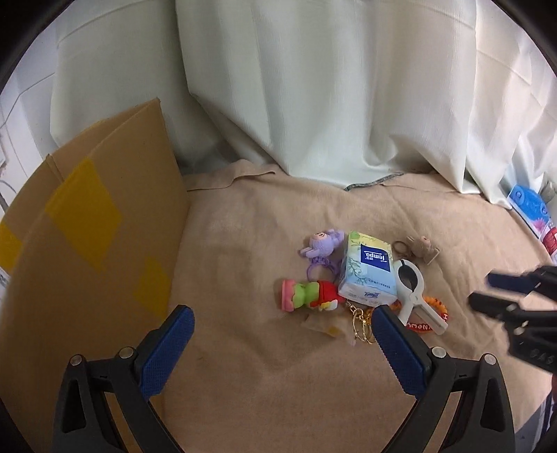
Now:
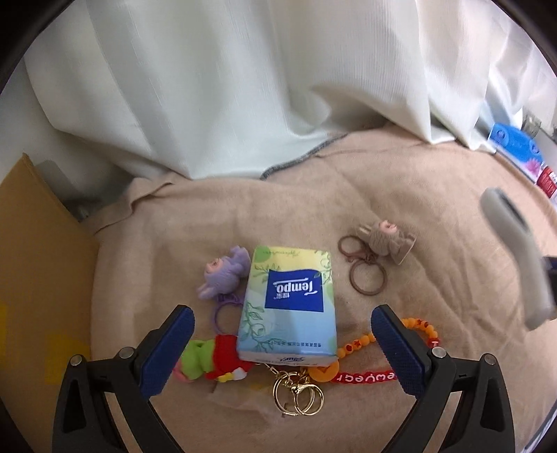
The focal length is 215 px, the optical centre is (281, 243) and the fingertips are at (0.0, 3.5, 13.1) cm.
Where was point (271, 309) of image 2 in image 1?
[364, 263]
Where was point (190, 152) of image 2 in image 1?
[293, 154]
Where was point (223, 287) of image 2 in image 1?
[325, 251]
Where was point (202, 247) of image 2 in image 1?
[301, 224]
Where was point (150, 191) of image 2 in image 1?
[257, 173]
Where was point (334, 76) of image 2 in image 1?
[408, 132]
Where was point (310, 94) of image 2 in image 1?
[388, 139]
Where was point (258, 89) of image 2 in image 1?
[351, 120]
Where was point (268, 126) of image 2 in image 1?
[350, 151]
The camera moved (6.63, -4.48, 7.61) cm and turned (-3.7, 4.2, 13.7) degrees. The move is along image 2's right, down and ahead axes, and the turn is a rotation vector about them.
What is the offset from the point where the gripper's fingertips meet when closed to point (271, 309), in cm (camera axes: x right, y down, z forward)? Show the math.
In image 1: (364, 263)
Lens distortion: small
With the camera's turn undone = (364, 263) rotated by (3.7, -4.2, -13.7) degrees = (347, 231)
Disparity in y = 231 - 309 = -78 px
Pixels from centre = 231 - 243 = -12 px
Depth = (focal length × move down - pixels from centre × move ahead) / disparity = (215 × (-4.48) - (-12) × 7.61) / (-78) = (-963.2 - (-91.32)) / (-78) = -871.88 / (-78) = 11.2 cm
Right of the camera ≈ -0.6 cm
Down from the camera ≈ 3.6 cm
From the fingertips = (right, down, depth) - fingertips = (-0.6, 3.6, 11.2) - (0.0, 3.5, 13.1) = (-0.6, 0.1, -1.9) cm
Is that point where the fingertips would close? yes
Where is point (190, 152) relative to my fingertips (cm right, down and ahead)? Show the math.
In image 1: (293, 154)
Lens distortion: too large to triangulate
Depth by eye ≈ 20.7 cm
Right of the camera ≈ -10.1 cm
Down from the camera ≈ -10.0 cm
From the fingertips = (right, down, depth) - fingertips = (-10.1, -10.0, 20.7) - (0.0, 3.5, 13.1) = (-10.1, -13.5, 7.6) cm
Is that point where the fingertips would close? no
